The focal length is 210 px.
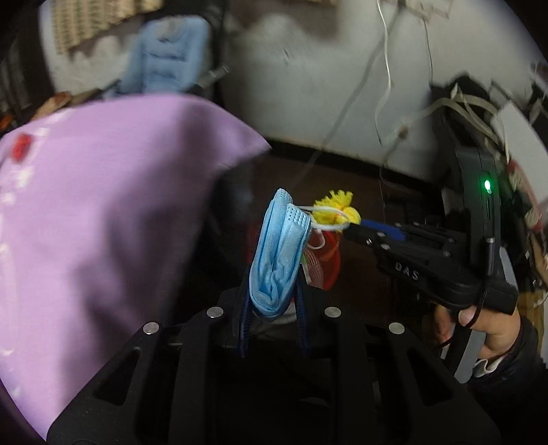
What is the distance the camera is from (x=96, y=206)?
95 millimetres

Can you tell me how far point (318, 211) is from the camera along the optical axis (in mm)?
244

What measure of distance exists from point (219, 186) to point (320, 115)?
0.84 m

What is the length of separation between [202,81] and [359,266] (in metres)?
0.95

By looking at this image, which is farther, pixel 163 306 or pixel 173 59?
pixel 173 59

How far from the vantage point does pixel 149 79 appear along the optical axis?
0.59 metres

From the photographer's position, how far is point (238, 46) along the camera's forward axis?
64.7 centimetres

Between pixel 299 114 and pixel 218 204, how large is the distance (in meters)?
0.82

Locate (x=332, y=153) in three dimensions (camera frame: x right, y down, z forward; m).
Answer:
(0.318, -0.363, 1.094)

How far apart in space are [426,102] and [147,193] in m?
1.07

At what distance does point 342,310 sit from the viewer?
0.08 meters

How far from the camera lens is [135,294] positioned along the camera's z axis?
10.0 centimetres

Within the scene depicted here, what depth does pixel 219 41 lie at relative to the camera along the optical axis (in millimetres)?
448

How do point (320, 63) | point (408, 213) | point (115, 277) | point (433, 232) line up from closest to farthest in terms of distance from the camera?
1. point (115, 277)
2. point (433, 232)
3. point (320, 63)
4. point (408, 213)

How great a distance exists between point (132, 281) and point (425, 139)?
3.996 feet

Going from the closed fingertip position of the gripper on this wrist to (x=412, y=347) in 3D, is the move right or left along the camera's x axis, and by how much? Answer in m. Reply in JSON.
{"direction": "right", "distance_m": 0.048}

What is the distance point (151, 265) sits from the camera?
0.12 metres

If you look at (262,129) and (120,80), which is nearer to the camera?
(120,80)

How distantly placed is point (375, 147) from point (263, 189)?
63.9cm

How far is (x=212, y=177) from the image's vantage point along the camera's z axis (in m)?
0.20

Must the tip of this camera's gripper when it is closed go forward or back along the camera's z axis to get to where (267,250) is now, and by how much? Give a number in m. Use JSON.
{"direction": "back", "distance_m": 0.022}

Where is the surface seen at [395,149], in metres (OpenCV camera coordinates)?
(0.644, -0.378, 0.954)

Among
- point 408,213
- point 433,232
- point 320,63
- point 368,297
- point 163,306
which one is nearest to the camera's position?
point 163,306

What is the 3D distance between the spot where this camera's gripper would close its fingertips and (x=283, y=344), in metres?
0.71

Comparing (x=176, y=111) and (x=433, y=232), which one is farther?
(x=433, y=232)

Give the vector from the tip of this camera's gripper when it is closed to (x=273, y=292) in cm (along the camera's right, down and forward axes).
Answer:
(0.0, 0.0, -3.4)

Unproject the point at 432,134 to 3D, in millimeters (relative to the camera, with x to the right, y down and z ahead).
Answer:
(800, -434, 788)
